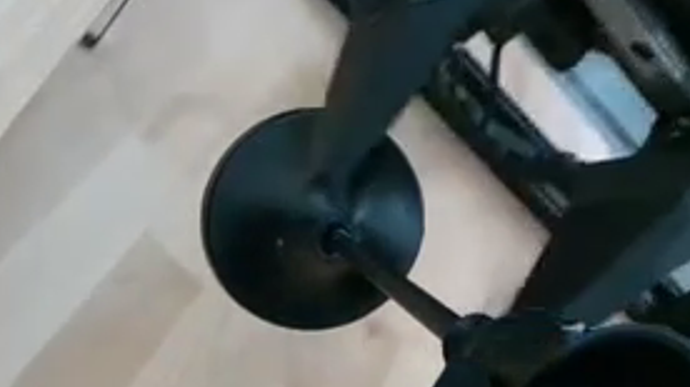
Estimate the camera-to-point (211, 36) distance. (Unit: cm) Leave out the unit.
59.2

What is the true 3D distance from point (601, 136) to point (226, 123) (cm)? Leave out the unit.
45.8

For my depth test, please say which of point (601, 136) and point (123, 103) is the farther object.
point (601, 136)

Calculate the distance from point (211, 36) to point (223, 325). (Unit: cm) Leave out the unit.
21.4

